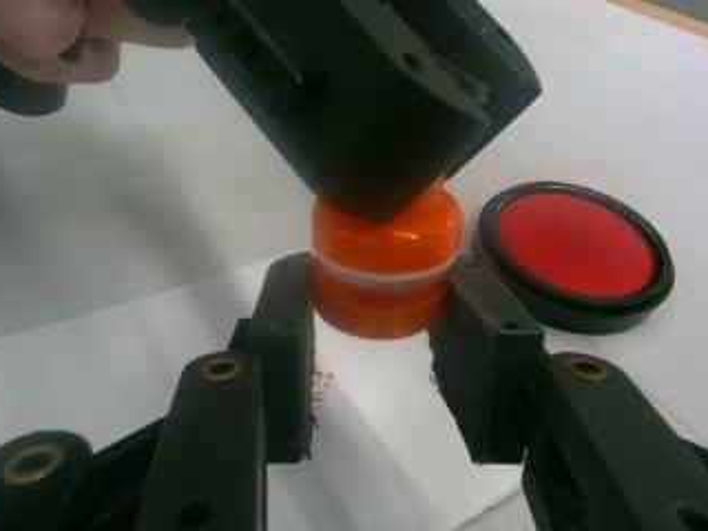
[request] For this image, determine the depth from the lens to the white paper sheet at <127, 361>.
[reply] 0.145 metres
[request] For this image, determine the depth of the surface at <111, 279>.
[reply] 0.167 metres
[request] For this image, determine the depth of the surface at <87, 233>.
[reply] 0.181 metres
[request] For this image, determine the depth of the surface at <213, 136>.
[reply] 0.233 metres
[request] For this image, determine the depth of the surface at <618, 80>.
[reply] 0.302 metres
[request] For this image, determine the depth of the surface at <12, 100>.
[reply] 0.137 metres
